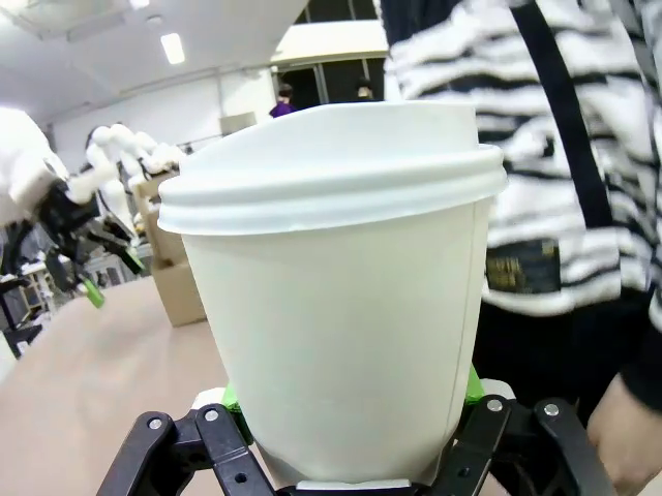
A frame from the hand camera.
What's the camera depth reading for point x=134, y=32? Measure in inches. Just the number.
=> 117.9
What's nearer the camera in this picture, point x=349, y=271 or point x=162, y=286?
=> point x=349, y=271
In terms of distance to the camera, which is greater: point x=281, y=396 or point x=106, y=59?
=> point x=106, y=59
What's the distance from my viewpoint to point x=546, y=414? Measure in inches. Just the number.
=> 3.3
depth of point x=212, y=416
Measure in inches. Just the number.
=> 3.7
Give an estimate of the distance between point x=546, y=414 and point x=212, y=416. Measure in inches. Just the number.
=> 3.6
